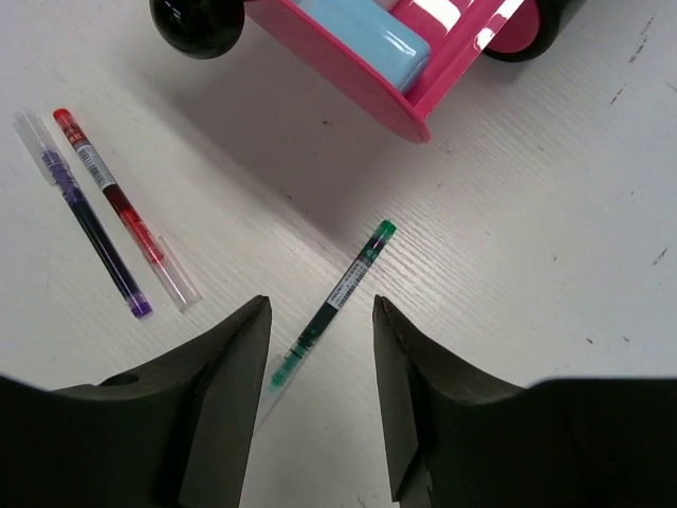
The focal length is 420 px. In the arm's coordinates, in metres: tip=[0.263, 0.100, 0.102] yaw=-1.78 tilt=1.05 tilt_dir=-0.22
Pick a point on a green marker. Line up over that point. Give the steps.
Green marker: pixel (297, 354)
Spot straight below the gripper: (323, 314)
Gap right in the image ≈ -0.014 m
Gap up in the image ≈ -0.021 m
Image right, in the arm's axes = (cos(yaw), sin(yaw)) = (cos(-1.78), sin(-1.78)) = (-0.208, -0.978)
Image up, in the arm's axes = (-sin(yaw), cos(yaw)) = (0.978, -0.208)
Move = gap right × image right + gap up × image up = -0.014 × (-0.208, -0.978) + (-0.021) × (0.978, -0.208) = (-0.018, 0.018) m
Goal = tip + move = (0.263, 0.100) + (-0.018, 0.018) = (0.245, 0.118) m
Distance to move = √((-0.018)² + 0.018²) = 0.025 m
Lined up before moving (within 0.02 m)? 0.025 ≥ 0.02, so no
